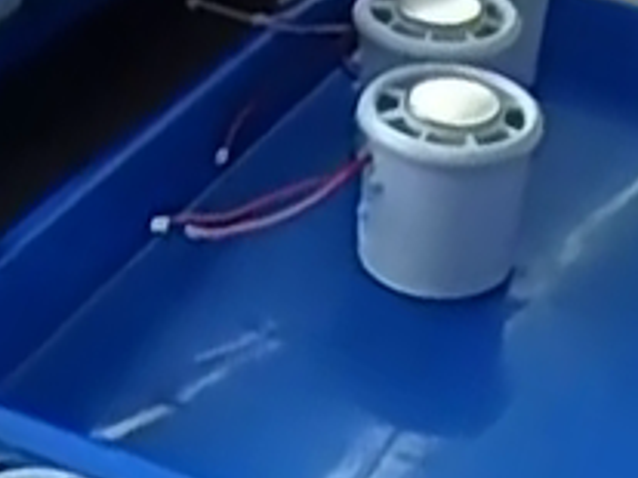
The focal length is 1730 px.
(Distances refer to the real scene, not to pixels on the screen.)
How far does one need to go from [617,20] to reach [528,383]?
16.2 cm

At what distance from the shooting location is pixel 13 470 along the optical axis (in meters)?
0.437

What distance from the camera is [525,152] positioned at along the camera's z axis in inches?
20.60

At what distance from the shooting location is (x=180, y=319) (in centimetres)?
60.4

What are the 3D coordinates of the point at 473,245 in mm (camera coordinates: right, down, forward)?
(48, 2, 541)

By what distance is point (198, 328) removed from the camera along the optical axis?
60.4cm

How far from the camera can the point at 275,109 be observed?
63.3cm

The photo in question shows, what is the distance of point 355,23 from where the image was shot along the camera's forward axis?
58.8 centimetres

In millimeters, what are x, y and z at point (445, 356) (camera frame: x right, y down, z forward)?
(43, 39, 581)

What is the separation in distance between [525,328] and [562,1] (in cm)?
15.3

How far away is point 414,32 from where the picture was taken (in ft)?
1.895

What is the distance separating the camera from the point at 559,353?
0.579 meters

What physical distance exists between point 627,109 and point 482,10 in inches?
4.57

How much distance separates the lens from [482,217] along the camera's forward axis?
0.537 meters

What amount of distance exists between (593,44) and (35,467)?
317mm

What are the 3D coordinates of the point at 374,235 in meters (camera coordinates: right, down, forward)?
(0.018, -0.001, 0.542)

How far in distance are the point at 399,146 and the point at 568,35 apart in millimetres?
173
